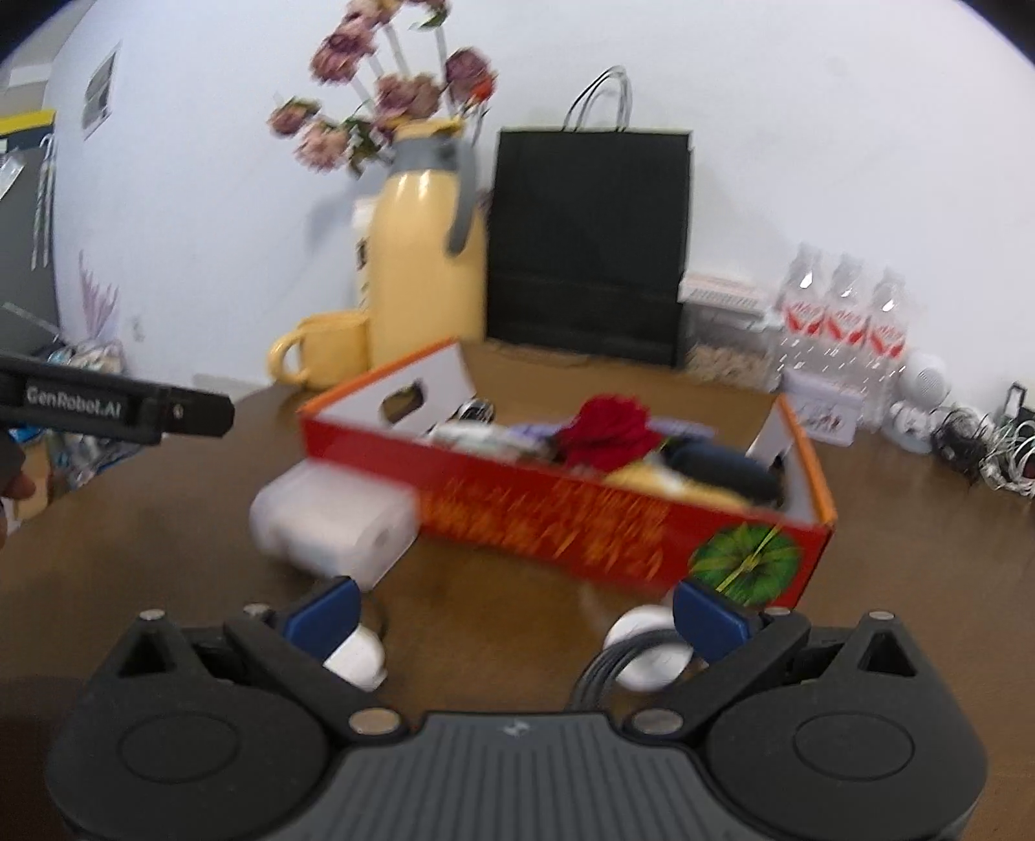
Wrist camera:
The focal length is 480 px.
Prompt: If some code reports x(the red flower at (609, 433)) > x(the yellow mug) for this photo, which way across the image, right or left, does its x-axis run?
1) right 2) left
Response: 1) right

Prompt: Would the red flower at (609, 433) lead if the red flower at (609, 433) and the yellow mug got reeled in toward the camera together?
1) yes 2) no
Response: 1) yes

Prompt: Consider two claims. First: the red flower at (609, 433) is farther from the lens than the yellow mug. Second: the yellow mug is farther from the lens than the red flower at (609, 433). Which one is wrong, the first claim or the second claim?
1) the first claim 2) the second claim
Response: 1) the first claim

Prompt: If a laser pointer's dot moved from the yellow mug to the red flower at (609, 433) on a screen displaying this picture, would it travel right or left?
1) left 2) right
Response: 2) right

